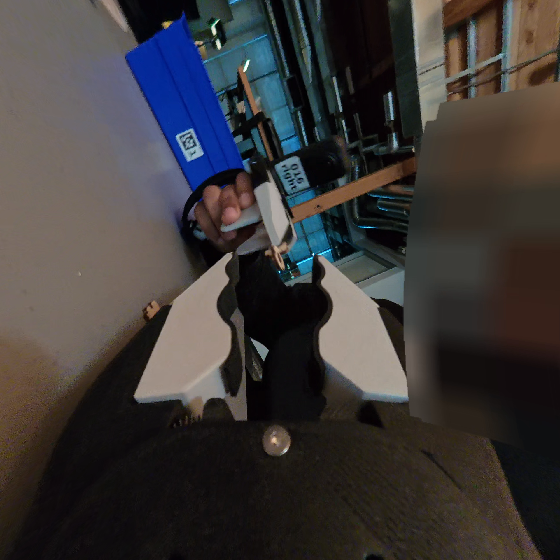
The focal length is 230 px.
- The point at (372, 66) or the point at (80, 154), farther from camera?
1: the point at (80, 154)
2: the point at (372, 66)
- 2
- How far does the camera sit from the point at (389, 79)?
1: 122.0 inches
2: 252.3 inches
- 1
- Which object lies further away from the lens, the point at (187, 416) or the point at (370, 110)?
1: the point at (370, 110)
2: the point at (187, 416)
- 1
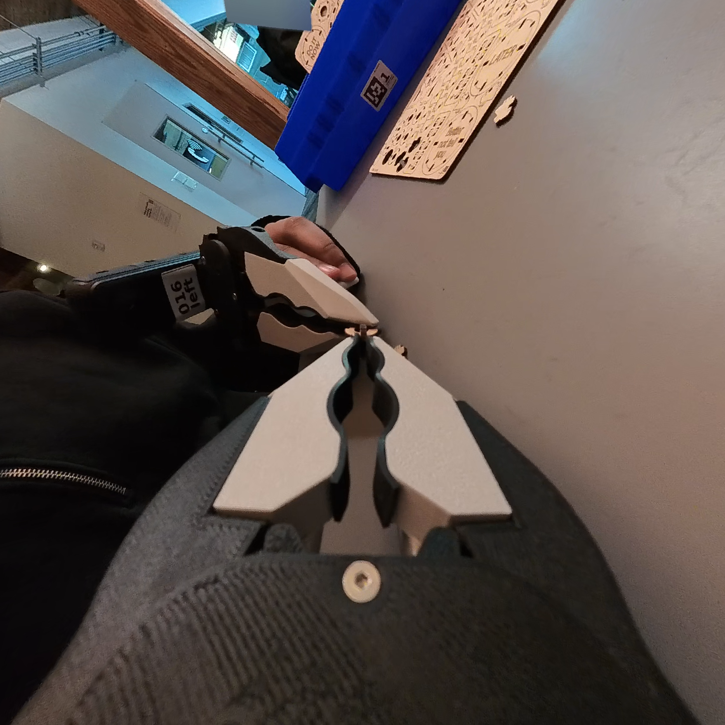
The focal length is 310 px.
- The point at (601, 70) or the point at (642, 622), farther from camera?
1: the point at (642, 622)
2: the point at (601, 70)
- 2
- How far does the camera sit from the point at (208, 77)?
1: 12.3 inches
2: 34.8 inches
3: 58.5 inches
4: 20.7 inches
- 3
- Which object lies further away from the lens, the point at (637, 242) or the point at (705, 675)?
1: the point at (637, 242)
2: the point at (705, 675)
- 1
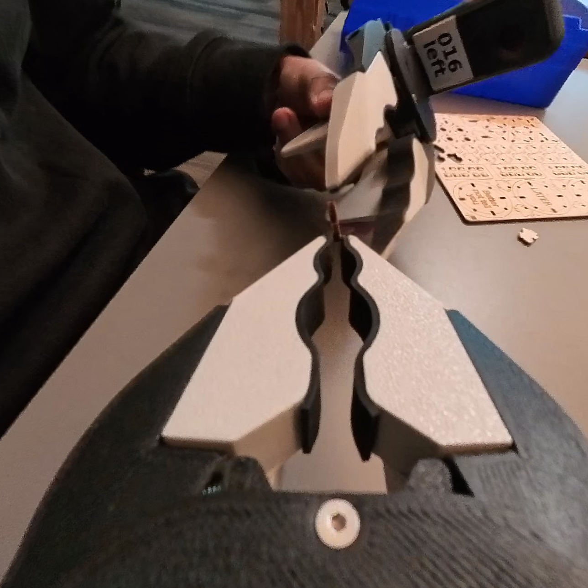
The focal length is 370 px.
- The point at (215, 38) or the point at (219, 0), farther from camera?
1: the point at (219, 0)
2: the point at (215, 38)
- 1
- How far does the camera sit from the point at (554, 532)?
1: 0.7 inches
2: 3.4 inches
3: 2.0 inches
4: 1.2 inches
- 3
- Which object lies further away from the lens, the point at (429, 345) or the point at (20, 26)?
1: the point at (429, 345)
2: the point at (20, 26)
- 2
